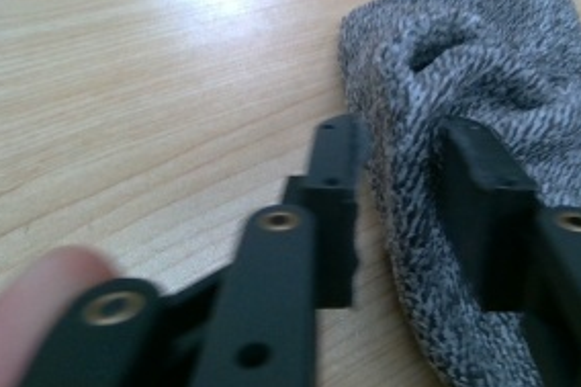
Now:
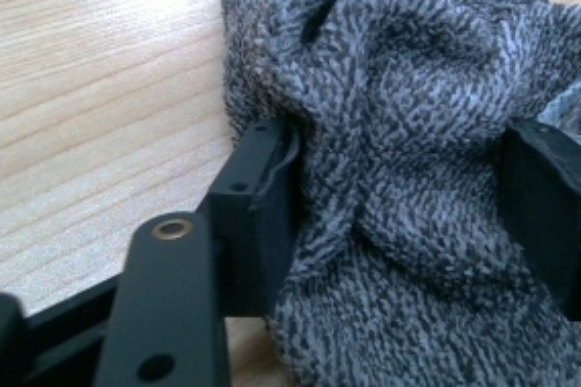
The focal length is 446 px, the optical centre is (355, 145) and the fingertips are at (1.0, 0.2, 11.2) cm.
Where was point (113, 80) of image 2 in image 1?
[257, 125]
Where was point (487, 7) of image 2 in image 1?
[551, 76]
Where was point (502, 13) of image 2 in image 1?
[558, 81]
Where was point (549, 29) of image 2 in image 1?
out of view
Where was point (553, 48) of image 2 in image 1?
out of view
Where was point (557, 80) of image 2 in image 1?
out of view
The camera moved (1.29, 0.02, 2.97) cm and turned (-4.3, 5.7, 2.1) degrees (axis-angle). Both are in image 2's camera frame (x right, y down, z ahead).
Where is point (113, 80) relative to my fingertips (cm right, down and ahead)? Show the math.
In image 1: (257, 125)
Lens distortion: small
With the camera's turn undone = (257, 125) rotated by (4.3, -5.7, -2.1) degrees = (207, 95)
Parallax in x = 207 - 113 = 94 px
Pixels from centre = 207 - 355 = -148 px
Depth = (focal length × move right - pixels from centre × move ahead) / parallax = (446 × 1.29 - (-148) × 2.97) / 94 = (575.34 - (-439.56)) / 94 = 1014.9 / 94 = 10.8 cm
Right of the camera = (x - centre x) × depth / focal length = (113 - 355) × 10.8 / 446 = -5.9 cm
Down from the camera = (y - centre y) × depth / focal length = (80 - 145) × 10.8 / 446 = -1.6 cm
Offset = (right, down, depth) - fingertips = (-5.9, -1.6, 10.8) - (1.0, 0.2, 11.2) = (-6.9, -1.8, -0.4) cm
Would the fingertips close on that exact spot? no
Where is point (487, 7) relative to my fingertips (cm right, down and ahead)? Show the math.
In image 1: (551, 76)
Lens distortion: small
With the camera's turn undone = (551, 76) rotated by (4.3, -5.7, -2.1) degrees = (499, 38)
Parallax in y = 38 - 7 = 31 px
Pixels from centre = 38 - 145 = -107 px
Depth = (focal length × move down - pixels from centre × move ahead) / parallax = (446 × 0.02 - (-107) × 2.97) / 31 = (8.92 - (-317.79)) / 31 = 326.71 / 31 = 10.5 cm
Right of the camera = (x - centre x) × depth / focal length = (487 - 355) × 10.5 / 446 = 3.1 cm
Down from the camera = (y - centre y) × depth / focal length = (7 - 145) × 10.5 / 446 = -3.2 cm
Offset = (right, down, depth) - fingertips = (3.1, -3.2, 10.5) - (1.0, 0.2, 11.2) = (2.1, -3.4, -0.7) cm
Would the fingertips close on that exact spot? no
